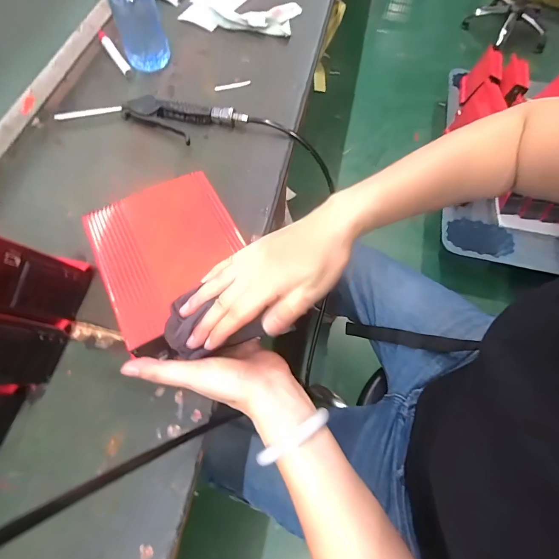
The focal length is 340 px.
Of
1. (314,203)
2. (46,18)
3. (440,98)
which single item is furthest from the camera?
(440,98)

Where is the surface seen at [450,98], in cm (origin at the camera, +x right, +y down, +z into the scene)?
(74.8, -78.9, 149.2)

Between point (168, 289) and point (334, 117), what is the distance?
1.425 meters

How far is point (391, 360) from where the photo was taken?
556mm

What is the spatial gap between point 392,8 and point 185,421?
2277mm

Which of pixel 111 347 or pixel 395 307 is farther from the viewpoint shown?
pixel 395 307

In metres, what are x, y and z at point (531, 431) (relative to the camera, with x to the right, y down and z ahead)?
(0.140, 0.084, 0.189)

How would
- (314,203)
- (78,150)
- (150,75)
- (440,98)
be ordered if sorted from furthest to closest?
1. (440,98)
2. (314,203)
3. (150,75)
4. (78,150)

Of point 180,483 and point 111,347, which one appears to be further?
point 111,347

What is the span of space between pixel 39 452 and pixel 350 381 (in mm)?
884

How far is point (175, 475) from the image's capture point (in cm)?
32.3

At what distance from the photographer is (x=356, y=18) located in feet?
5.658

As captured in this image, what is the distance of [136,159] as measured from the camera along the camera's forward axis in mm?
493

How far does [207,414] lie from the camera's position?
349mm

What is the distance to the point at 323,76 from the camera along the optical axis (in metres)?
1.584

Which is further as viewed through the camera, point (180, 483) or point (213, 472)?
point (213, 472)

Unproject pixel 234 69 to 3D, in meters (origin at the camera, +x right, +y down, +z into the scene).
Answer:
(-0.075, -0.348, 0.565)

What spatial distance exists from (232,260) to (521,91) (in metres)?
1.410

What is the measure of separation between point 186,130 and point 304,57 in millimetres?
266

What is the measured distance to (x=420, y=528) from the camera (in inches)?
14.70

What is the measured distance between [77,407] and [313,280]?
0.891 feet

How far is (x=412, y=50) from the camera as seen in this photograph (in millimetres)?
1713

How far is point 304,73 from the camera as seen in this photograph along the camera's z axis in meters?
0.566
